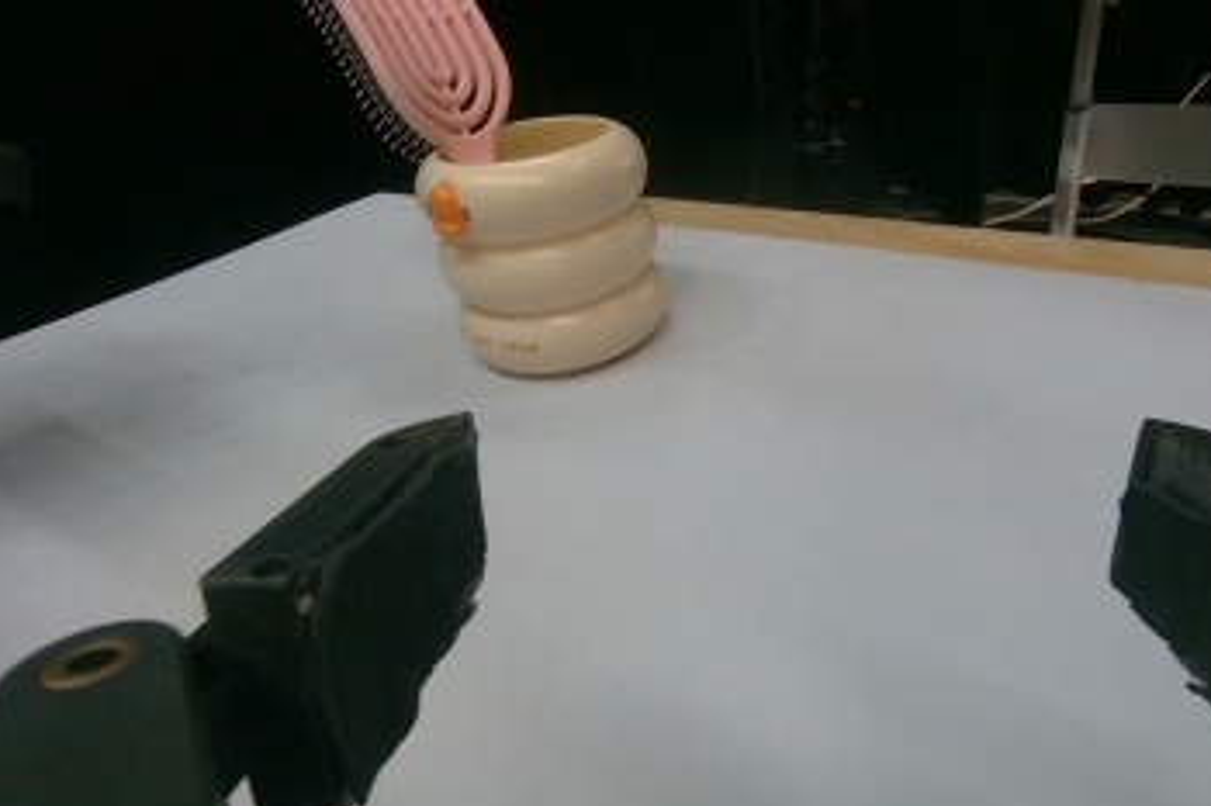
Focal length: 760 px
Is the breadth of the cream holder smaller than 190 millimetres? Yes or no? yes
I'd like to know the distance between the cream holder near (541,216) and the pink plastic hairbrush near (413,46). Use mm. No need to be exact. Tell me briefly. I'd say 89 millimetres.
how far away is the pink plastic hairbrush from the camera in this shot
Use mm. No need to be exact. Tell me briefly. Roughly 308 millimetres from the viewpoint.
